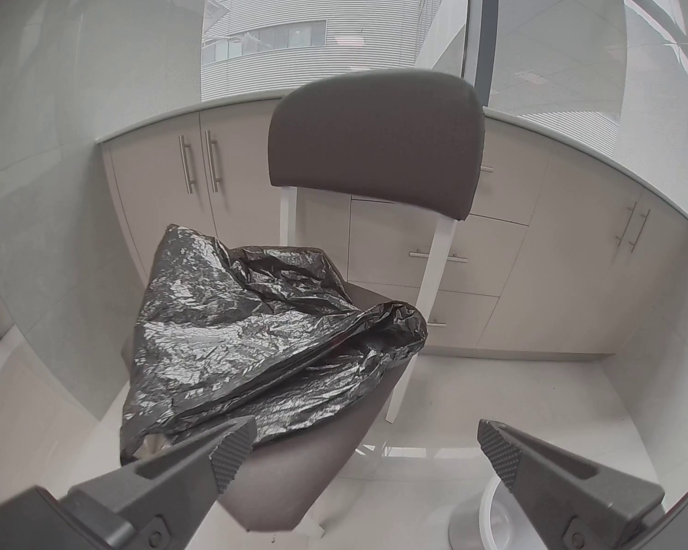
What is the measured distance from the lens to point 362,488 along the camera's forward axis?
17.86 inches

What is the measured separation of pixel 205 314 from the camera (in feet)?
1.03

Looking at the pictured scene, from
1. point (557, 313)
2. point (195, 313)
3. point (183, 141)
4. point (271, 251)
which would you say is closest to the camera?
point (195, 313)

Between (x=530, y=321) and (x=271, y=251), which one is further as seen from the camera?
(x=530, y=321)

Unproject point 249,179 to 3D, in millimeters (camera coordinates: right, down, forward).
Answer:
(-227, -231, 546)

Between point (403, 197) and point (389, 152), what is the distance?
68 millimetres

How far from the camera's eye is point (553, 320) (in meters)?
0.62

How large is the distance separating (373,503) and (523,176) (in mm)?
856

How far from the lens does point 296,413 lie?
19.6 centimetres

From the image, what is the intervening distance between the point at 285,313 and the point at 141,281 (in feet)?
2.62

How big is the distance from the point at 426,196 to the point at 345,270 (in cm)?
35.7

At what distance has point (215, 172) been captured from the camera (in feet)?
1.79

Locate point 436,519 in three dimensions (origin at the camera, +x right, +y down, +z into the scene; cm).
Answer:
(21.3, 58.0, 36.9)

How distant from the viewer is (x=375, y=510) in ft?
1.32

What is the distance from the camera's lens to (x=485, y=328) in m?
0.68

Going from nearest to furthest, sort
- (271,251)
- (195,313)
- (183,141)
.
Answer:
(195,313), (271,251), (183,141)

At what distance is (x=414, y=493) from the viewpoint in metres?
0.43

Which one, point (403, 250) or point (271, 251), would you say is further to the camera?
point (403, 250)

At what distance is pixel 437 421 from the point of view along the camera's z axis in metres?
0.61

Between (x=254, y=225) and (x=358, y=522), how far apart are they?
776 mm

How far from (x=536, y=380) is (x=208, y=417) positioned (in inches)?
41.70

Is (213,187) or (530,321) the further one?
(530,321)

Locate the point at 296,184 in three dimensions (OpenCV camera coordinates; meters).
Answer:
(-0.088, -0.171, 0.439)
